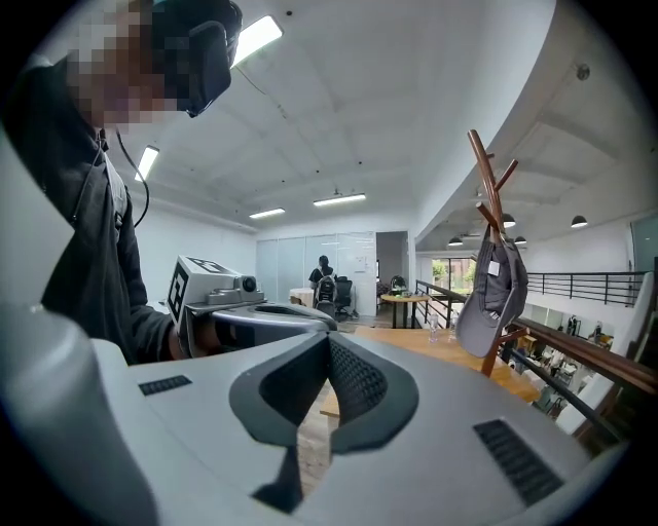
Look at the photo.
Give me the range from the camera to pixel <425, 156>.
214.2 cm.
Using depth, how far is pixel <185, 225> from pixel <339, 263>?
455.8 cm.
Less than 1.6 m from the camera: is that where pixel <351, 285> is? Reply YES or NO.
NO.
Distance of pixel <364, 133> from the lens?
222.8 cm.
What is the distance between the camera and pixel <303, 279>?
466.6 cm.
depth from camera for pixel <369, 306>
399.7 cm.
